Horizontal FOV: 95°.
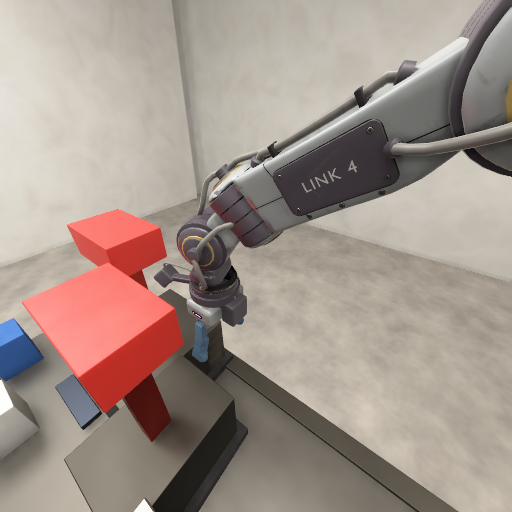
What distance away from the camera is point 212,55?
3.228 metres

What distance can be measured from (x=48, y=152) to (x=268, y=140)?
263.4 cm

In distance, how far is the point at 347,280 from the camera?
2.418 meters

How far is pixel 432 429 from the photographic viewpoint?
1.310 metres

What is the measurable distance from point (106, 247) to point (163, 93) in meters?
3.933

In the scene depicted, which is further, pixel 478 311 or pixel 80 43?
pixel 80 43

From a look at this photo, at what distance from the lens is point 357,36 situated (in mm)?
2265

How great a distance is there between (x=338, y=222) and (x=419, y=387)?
2.168 meters

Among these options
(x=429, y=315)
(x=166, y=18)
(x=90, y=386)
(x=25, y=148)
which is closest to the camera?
(x=90, y=386)

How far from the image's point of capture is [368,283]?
2380 mm

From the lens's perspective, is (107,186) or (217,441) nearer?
(217,441)

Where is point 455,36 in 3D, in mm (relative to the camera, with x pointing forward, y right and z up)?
(1914, 1651, 1816)

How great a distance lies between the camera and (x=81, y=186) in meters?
2.918

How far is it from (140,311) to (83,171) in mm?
3486

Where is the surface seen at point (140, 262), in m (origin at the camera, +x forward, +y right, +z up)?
(0.444, -0.222, -0.012)

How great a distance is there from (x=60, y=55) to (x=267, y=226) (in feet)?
11.888

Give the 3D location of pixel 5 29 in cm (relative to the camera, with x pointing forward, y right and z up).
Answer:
(207.3, -224.5, 203.0)

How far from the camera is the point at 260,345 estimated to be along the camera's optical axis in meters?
1.758

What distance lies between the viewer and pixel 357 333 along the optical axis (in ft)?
6.094

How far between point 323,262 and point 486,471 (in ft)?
6.129

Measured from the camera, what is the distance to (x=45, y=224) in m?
2.752

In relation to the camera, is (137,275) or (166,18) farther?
(166,18)

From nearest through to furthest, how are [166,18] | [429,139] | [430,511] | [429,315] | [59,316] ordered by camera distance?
[429,139] < [59,316] < [430,511] < [429,315] < [166,18]
